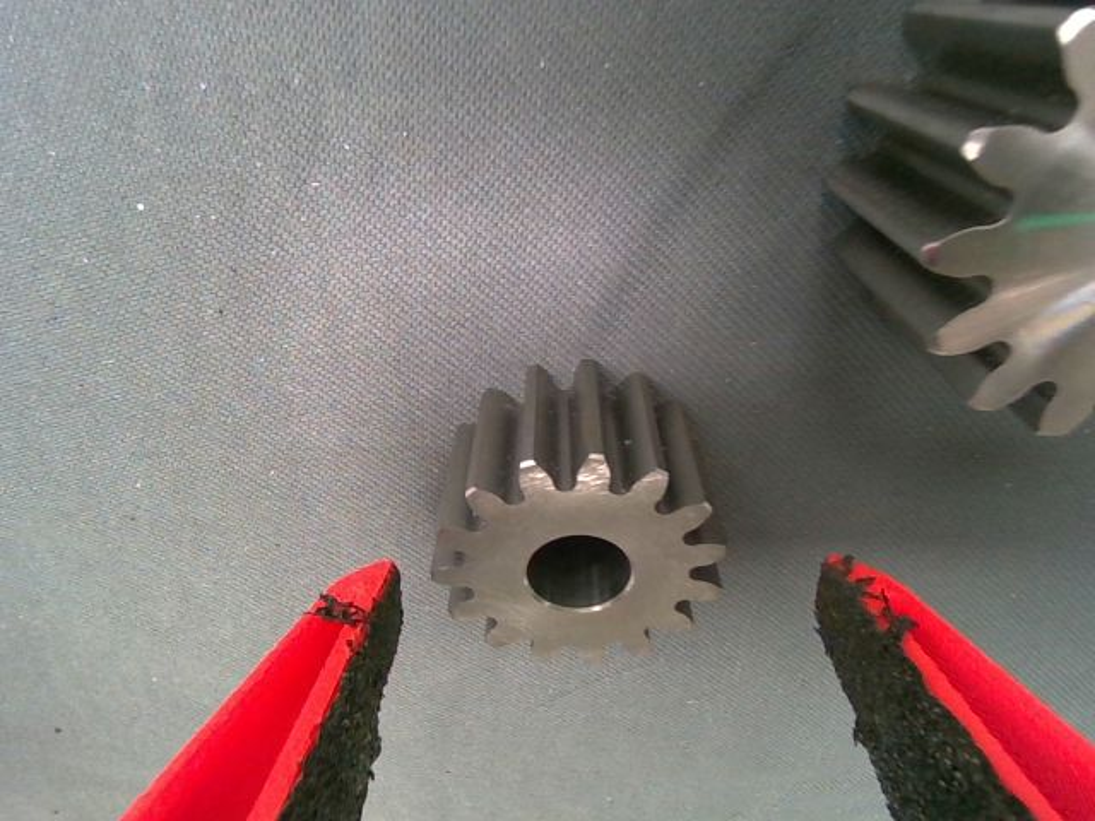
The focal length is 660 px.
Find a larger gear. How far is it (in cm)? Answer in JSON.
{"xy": [575, 531], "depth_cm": 8.6}
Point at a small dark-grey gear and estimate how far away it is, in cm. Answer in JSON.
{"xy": [970, 247], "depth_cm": 6.1}
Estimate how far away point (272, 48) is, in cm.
7.8
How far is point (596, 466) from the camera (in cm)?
8.1
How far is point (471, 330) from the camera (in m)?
0.098
